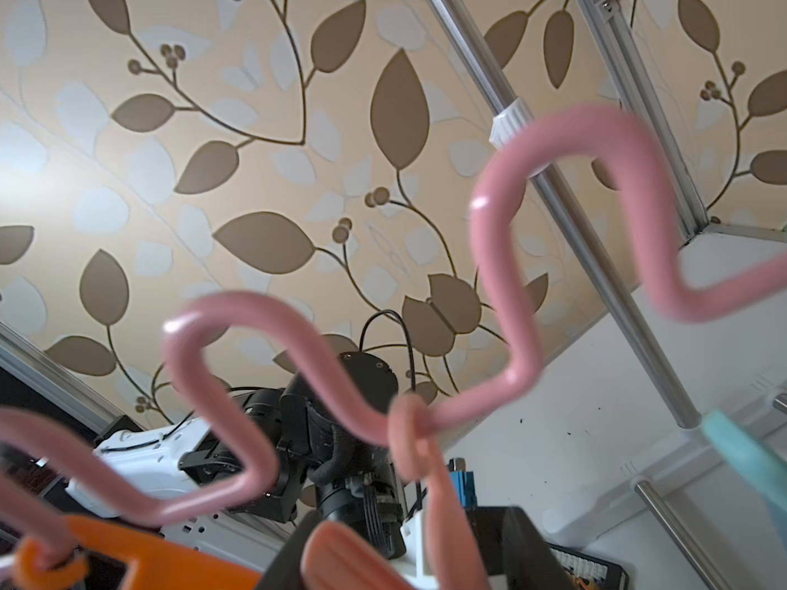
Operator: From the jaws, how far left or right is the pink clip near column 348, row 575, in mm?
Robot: Left: 13 mm.
